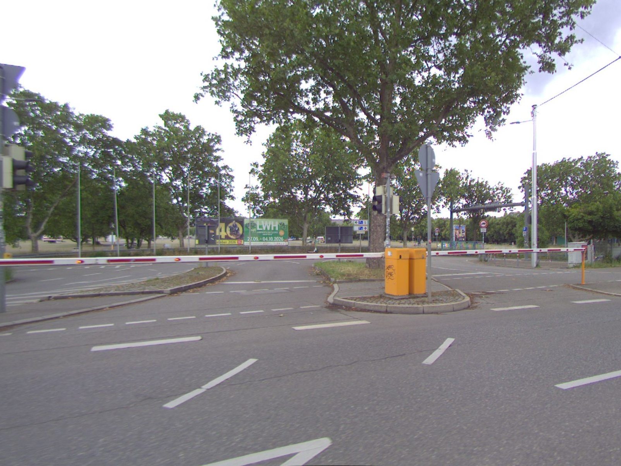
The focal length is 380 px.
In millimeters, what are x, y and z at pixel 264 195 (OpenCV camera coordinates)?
(-5065, -4005, 43508)

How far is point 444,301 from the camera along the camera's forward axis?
27.0 feet

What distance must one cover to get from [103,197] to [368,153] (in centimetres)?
3197

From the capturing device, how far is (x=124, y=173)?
122ft

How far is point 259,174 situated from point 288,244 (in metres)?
9.15

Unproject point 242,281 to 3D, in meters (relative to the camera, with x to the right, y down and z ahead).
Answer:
(-2.34, 1.62, 13.47)

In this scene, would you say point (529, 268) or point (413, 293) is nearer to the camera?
point (413, 293)

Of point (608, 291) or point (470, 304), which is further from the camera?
point (608, 291)

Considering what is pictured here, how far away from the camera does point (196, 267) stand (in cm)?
1789

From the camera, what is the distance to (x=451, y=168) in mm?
44381

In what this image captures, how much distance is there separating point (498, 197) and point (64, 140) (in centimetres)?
4725

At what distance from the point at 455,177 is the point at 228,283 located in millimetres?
37912

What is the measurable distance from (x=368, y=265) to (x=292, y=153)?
28784 millimetres

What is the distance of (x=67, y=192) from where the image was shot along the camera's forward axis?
39537 mm

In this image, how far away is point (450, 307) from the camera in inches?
323

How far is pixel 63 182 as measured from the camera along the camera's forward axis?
122 feet

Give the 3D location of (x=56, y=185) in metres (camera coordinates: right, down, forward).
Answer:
(-22.63, -4.09, 35.93)

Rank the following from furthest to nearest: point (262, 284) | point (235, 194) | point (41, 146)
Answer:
point (235, 194) > point (41, 146) > point (262, 284)

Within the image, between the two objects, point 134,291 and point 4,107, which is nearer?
point 4,107

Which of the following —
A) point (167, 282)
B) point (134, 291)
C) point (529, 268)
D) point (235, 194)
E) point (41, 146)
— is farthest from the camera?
point (235, 194)

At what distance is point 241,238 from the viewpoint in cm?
4265

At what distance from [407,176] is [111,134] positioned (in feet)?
99.4

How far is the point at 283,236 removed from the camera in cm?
4395
